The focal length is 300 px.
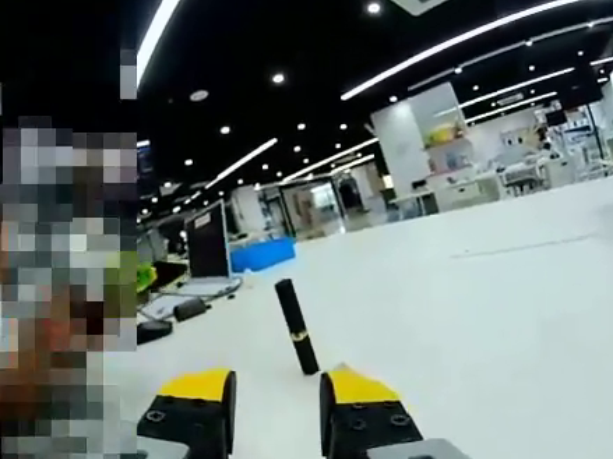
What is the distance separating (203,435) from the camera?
60mm

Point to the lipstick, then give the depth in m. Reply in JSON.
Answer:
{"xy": [296, 327], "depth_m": 0.268}

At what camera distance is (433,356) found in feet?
0.765

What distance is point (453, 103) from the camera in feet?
11.306

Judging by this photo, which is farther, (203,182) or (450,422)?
(203,182)

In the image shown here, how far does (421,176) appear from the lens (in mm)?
4971

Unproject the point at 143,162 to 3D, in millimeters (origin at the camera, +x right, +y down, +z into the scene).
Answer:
(-968, -406, 1532)

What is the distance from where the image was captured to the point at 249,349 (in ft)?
1.226

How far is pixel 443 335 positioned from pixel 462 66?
18.065 ft

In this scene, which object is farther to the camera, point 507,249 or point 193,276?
point 193,276

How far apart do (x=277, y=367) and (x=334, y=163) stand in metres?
5.430

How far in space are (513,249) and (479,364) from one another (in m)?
0.322

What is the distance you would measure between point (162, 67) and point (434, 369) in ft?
11.388

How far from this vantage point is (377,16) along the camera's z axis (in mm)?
2651

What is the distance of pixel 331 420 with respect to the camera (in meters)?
0.075

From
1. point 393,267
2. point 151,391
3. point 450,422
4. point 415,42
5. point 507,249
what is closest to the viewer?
point 450,422

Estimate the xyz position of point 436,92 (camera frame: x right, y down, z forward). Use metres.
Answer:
(1.898, -1.954, 3.618)

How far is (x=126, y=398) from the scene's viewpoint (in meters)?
0.270
